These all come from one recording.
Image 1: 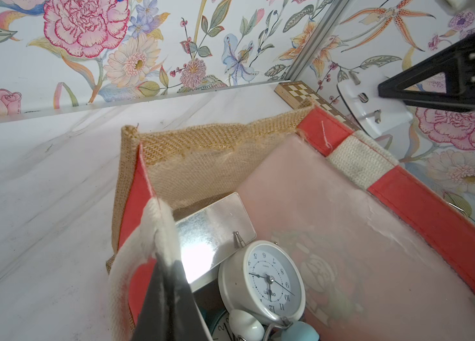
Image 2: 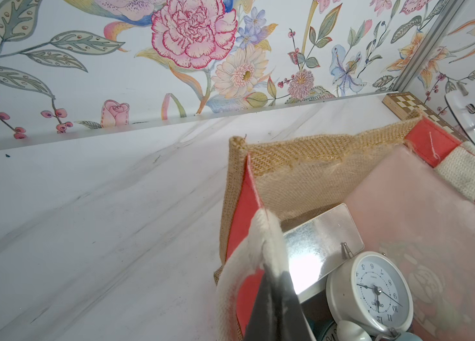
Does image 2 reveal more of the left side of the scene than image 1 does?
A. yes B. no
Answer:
A.
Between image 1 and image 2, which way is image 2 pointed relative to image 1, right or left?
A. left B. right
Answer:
A.
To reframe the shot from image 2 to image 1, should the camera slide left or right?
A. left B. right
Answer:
B.
